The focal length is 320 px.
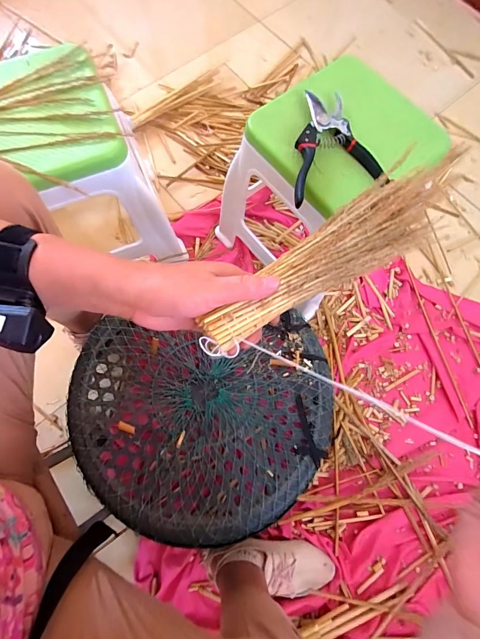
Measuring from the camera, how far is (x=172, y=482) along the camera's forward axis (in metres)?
0.43

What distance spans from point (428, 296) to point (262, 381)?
0.51 metres

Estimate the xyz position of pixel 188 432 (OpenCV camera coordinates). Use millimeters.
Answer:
(-72, 158, 453)

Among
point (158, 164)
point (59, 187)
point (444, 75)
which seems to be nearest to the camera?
point (59, 187)

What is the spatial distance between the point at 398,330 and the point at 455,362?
0.480ft

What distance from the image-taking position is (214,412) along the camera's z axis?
46.3 centimetres

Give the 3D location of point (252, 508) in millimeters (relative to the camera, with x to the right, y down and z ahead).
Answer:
(17, 246, 423)

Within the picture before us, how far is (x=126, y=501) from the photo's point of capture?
414 millimetres

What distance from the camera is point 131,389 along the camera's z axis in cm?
46.7

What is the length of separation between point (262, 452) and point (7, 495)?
29.7 cm

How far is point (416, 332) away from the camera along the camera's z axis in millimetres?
740

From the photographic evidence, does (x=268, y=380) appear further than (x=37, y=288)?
Yes

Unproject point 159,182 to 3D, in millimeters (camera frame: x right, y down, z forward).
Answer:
(-206, -350, 828)

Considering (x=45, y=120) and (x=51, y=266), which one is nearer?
(x=51, y=266)

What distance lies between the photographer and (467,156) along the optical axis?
2.845ft

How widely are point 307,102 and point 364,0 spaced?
36.98 inches

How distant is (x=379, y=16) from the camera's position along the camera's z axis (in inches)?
40.09

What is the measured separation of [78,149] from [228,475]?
508 mm

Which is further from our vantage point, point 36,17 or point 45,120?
point 36,17

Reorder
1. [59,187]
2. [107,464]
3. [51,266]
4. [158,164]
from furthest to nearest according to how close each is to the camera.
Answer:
[158,164] → [59,187] → [107,464] → [51,266]

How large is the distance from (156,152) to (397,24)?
87.4cm

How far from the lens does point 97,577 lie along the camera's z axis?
1.146 ft

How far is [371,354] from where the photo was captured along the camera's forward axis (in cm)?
72.2
